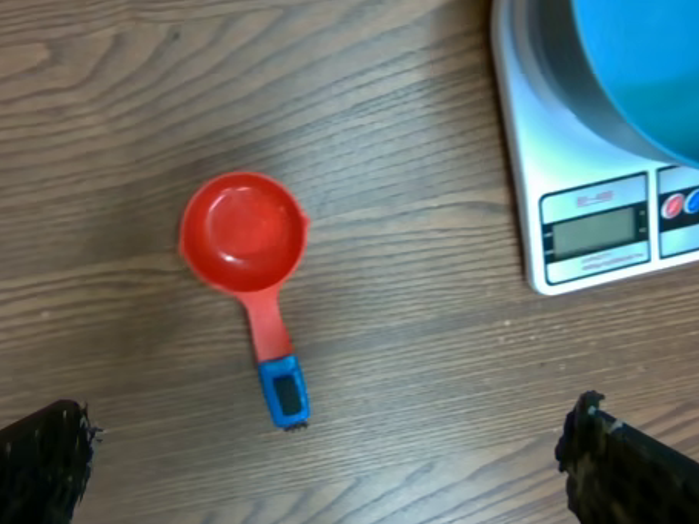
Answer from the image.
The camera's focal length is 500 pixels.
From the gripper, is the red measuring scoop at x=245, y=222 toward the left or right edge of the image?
left
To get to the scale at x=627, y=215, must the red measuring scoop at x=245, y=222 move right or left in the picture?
right
